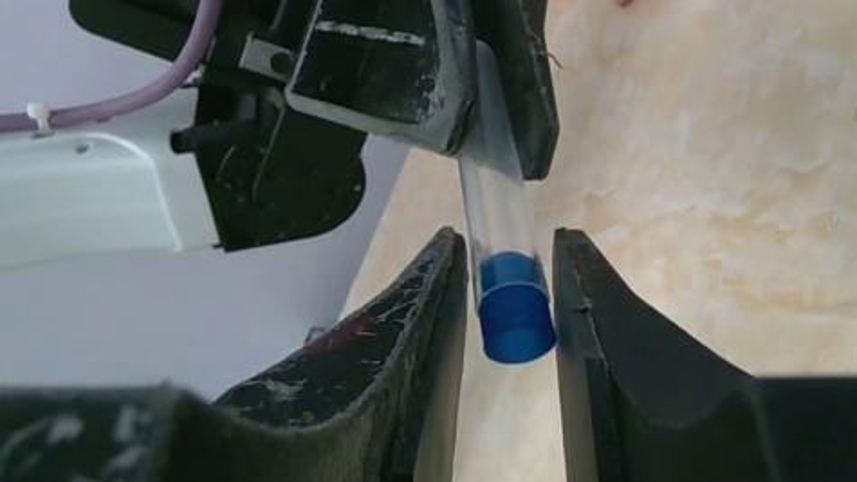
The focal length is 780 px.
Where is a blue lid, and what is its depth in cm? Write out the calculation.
Pixel: (515, 305)
Edge pixels: (510, 285), (523, 362)
Size in the image = √((523 − 510)² + (362 − 285)²) = 78 px
True size ≈ 1.3 cm
Depth = focal length × true size ÷ size in the image = 780 × 1.3 ÷ 78 = 13.0 cm
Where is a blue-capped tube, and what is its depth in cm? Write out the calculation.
Pixel: (504, 257)
Edge pixels: (465, 208), (526, 198)
Size in the image = √((526 − 465)² + (208 − 198)²) = 62 px
True size ≈ 1.2 cm
Depth = focal length × true size ÷ size in the image = 780 × 1.2 ÷ 62 = 15.1 cm
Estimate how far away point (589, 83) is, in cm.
53.3
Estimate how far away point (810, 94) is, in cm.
36.7
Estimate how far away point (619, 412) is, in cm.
6.8
